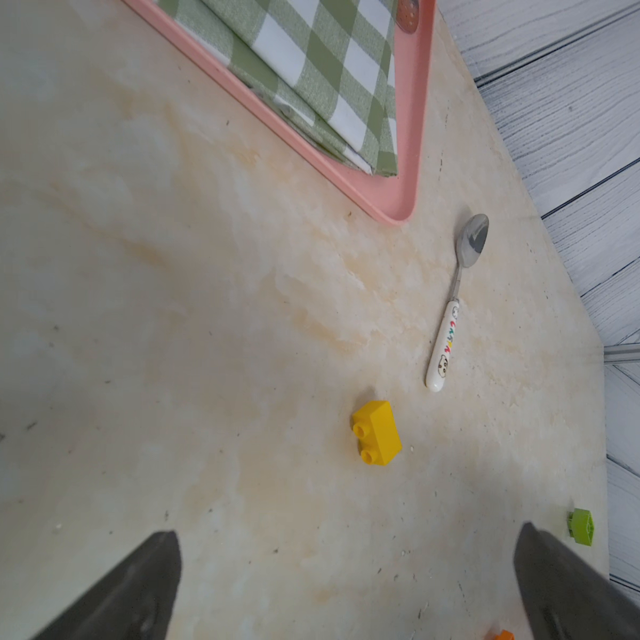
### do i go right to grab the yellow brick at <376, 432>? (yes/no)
Yes.

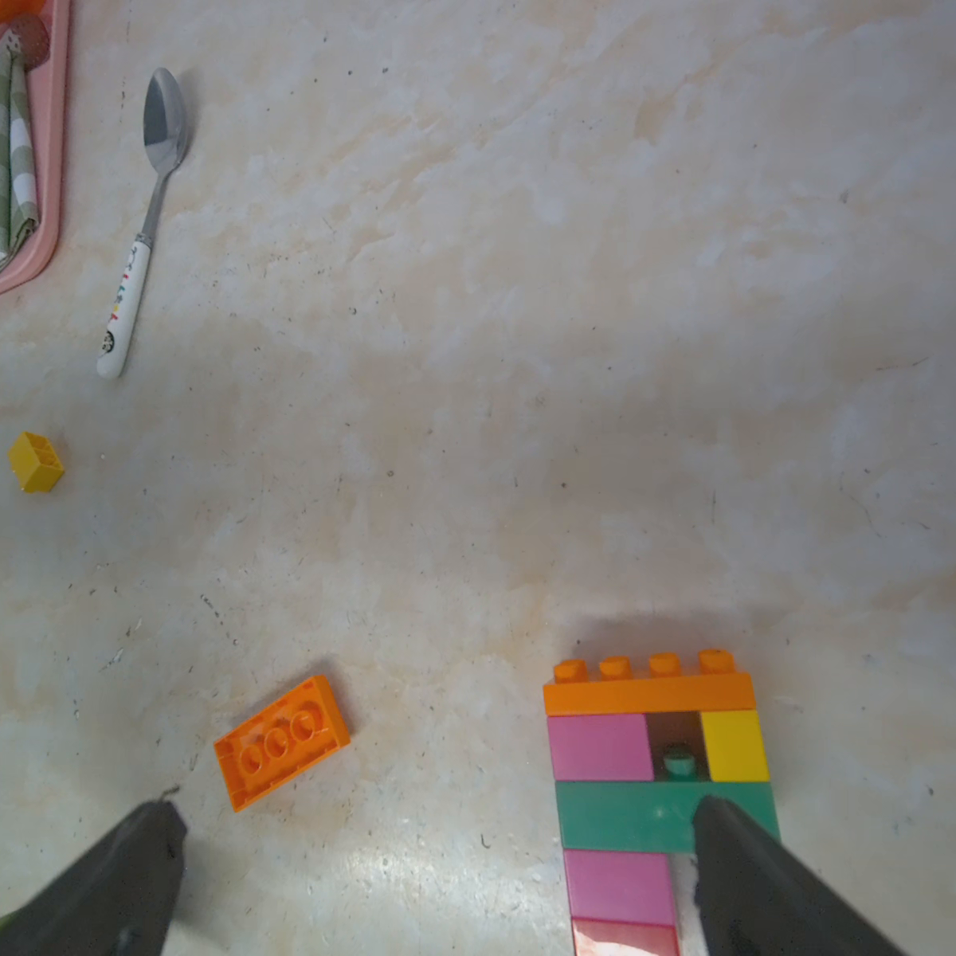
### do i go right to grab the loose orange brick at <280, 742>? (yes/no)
No.

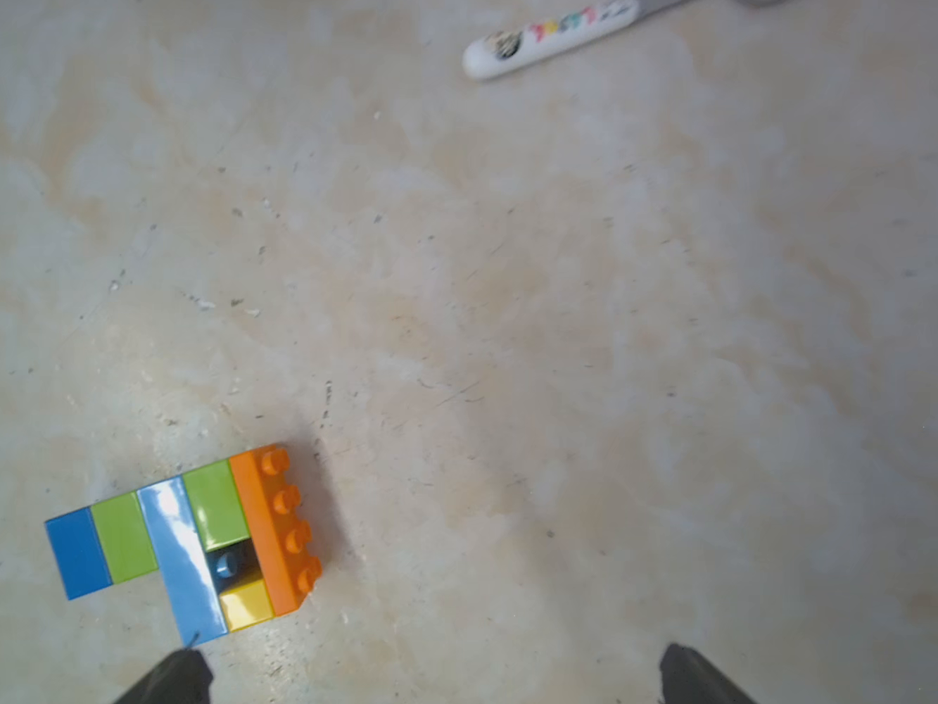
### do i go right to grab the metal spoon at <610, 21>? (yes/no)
Yes.

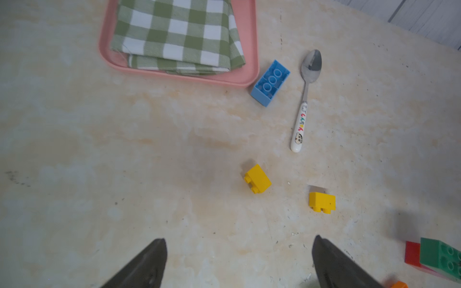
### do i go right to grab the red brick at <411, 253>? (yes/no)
Yes.

